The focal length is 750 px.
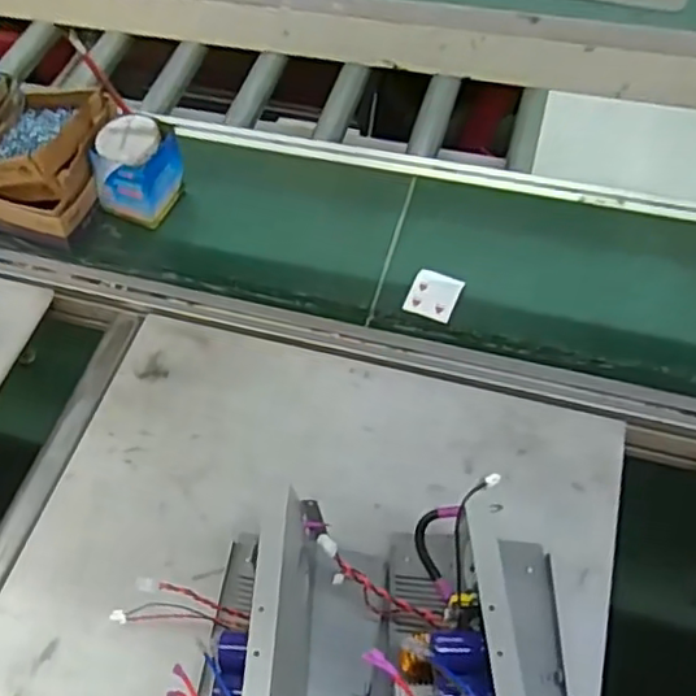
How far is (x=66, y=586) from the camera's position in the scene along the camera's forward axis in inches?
28.69

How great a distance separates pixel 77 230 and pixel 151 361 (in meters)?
0.257

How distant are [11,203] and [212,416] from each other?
0.431 m

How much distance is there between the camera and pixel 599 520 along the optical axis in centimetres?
82.7

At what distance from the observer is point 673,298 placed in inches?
38.85

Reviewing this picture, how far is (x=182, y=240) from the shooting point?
3.425 ft

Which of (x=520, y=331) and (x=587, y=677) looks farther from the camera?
(x=520, y=331)

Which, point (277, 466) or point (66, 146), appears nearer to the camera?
point (277, 466)

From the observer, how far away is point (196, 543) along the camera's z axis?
0.767 metres

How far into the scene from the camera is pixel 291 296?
1.000 metres

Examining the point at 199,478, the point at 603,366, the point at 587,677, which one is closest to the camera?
the point at 587,677

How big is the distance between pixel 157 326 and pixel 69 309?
0.140m

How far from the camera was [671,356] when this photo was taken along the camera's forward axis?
933 mm

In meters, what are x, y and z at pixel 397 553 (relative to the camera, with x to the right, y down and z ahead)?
(0.049, 0.212, 0.770)

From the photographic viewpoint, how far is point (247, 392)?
0.877 m

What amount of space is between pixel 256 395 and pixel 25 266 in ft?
1.340

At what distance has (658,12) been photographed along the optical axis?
663mm

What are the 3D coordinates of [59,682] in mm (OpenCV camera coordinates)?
(-279, 324, 660)

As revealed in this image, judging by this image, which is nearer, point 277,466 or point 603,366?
point 277,466

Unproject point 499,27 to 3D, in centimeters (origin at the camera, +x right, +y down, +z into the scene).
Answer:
(11.3, -25.0, 67.8)

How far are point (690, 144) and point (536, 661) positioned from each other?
82.8 cm

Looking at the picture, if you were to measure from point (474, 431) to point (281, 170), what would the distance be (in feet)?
1.639

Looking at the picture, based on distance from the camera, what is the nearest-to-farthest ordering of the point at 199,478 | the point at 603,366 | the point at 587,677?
the point at 587,677 < the point at 199,478 < the point at 603,366
